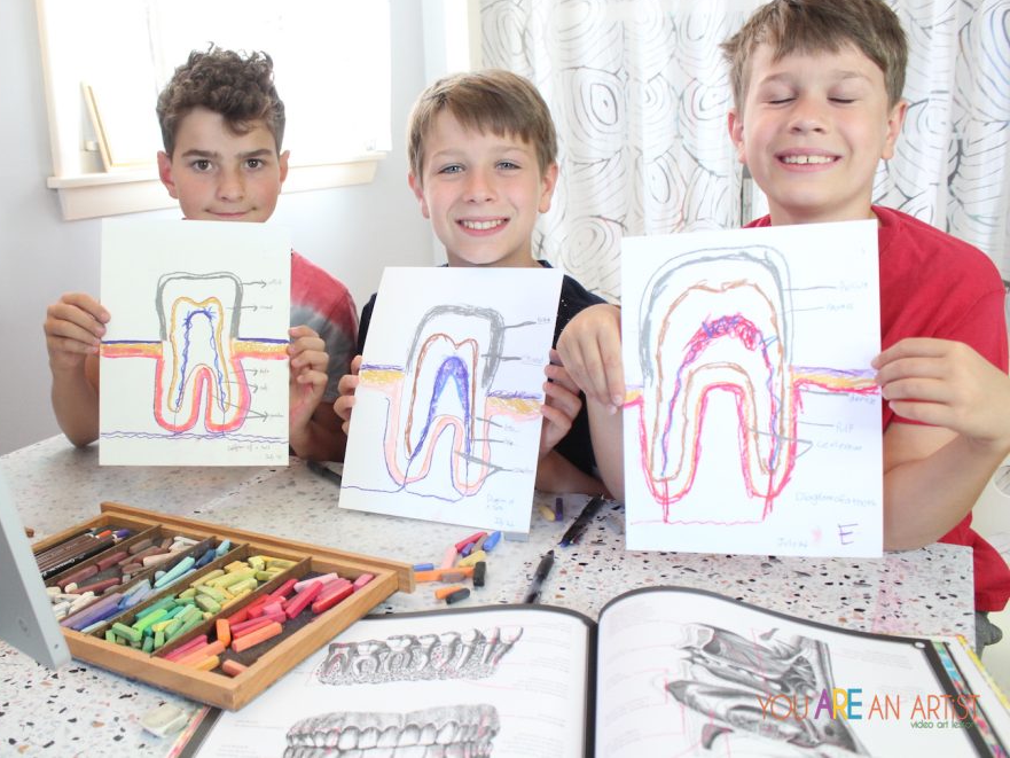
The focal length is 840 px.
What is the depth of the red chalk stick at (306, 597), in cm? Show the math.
Edge pixels: (285, 615), (321, 582)
Physical span ≈ 4.1 cm
Span in the image = √((321 - 285)² + (615 - 582)²) = 49 px
Distance = focal length × physical span / span in the image = 840 × 4.1 / 49 = 70.3 cm
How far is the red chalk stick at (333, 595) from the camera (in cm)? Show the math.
Edge pixels: (312, 610), (352, 583)
Physical span ≈ 4.1 cm
Span in the image = √((352 - 312)² + (610 - 583)²) = 48 px
Distance = focal length × physical span / span in the image = 840 × 4.1 / 48 = 71.7 cm
